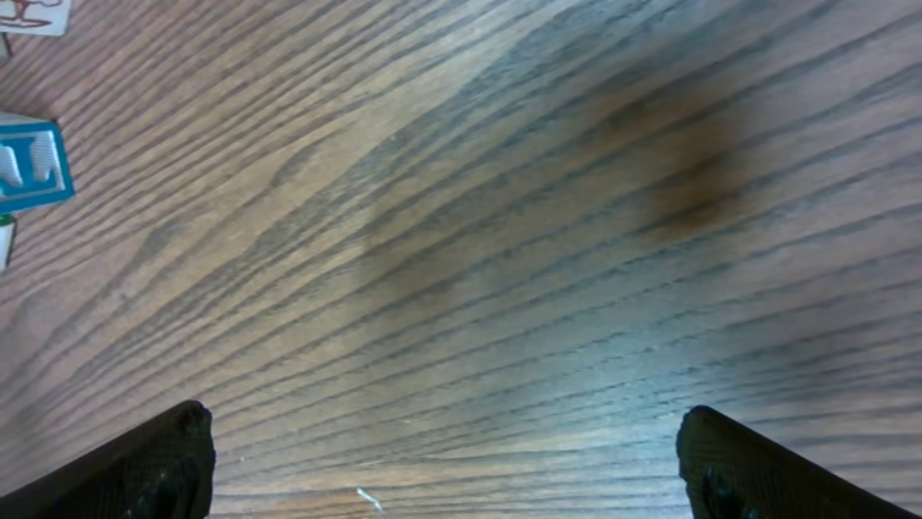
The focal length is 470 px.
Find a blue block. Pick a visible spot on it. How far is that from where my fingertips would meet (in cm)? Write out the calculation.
Where the fingertips would meet: pixel (456, 428), depth ≈ 9.5 cm
Blue block: pixel (36, 185), depth ≈ 17.0 cm
Ahead = object depth − fingertip depth = 17.0 − 9.5 = 7.5 cm
Right of the fingertips ≈ -15.4 cm
Down from the fingertips ≈ -6.1 cm
Distance = √(ahead² + right² + down²) = √(7.5² + (-15.4)² + (-6.1)²) = 18.2 cm
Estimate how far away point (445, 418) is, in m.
0.168
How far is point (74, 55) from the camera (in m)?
0.159
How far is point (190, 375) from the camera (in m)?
0.201
